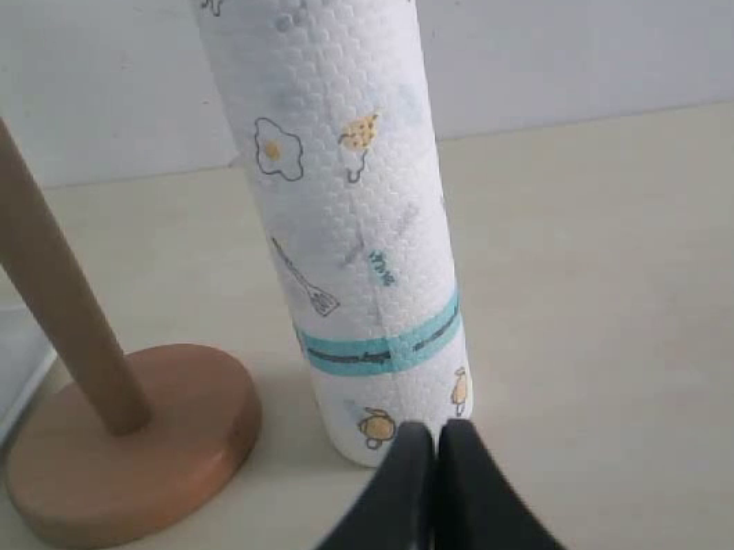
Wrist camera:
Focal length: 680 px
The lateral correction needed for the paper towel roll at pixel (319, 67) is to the left.
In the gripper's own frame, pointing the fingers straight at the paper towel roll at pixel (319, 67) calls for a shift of 4.0 centimetres to the left and 6.0 centimetres up.
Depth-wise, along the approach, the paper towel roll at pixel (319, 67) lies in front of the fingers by 14.6 centimetres.
